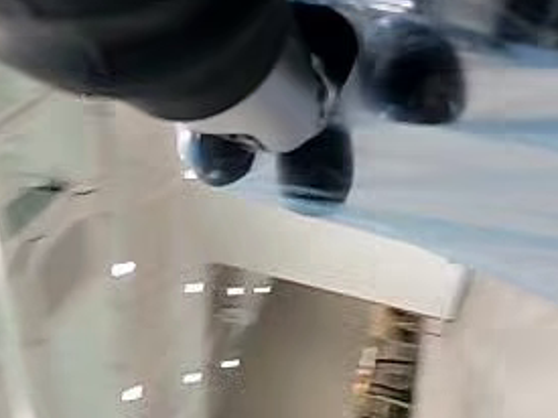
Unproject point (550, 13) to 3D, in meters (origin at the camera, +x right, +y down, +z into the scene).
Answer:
(0.073, -0.052, 0.163)

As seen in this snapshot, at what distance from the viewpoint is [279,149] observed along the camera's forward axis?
0.097m

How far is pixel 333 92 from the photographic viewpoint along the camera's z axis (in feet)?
0.341

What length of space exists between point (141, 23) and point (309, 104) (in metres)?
0.042

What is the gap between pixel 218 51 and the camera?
2.40 inches

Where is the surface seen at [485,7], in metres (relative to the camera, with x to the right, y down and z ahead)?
(0.056, -0.054, 0.164)

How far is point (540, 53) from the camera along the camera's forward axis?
6.27 inches

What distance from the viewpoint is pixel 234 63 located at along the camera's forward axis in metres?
0.065

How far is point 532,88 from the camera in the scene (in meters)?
0.161

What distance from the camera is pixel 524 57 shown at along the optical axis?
16.1 cm

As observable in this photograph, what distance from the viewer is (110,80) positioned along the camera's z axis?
0.060 m

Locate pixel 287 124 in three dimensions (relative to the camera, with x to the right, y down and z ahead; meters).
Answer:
(0.001, -0.012, 0.090)

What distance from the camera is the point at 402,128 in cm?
15.7
